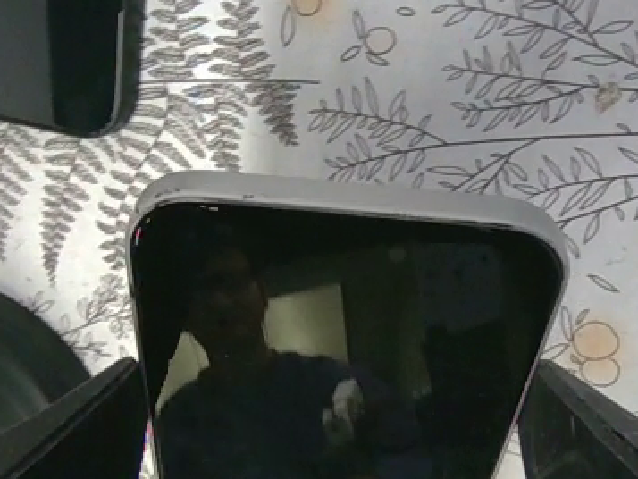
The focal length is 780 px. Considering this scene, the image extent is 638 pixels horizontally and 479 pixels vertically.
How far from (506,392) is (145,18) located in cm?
12.8

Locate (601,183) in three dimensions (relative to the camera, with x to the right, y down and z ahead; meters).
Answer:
(0.063, -0.012, 0.171)

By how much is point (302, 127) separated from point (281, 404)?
3.05 inches

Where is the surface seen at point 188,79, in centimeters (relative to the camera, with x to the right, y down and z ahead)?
(-3.3, -4.0, 19.7)

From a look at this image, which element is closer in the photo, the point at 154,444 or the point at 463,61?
the point at 154,444

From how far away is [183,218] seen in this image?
0.117 meters

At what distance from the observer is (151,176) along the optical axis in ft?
0.679

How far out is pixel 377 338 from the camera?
12.8 centimetres

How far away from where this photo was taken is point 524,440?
0.146 metres

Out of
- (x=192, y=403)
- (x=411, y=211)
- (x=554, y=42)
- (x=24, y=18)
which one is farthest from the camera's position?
(x=24, y=18)

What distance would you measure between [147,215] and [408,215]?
3.9 centimetres

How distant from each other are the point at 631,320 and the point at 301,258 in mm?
94

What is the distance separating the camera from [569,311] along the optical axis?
179 mm

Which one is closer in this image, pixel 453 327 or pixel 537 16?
pixel 453 327

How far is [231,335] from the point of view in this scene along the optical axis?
0.129m

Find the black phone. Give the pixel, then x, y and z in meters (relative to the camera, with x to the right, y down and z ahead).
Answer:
(345, 415), at (0.005, 0.032, 0.138)

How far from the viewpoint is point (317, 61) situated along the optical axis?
0.185 m

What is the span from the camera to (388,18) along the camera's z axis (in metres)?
0.178
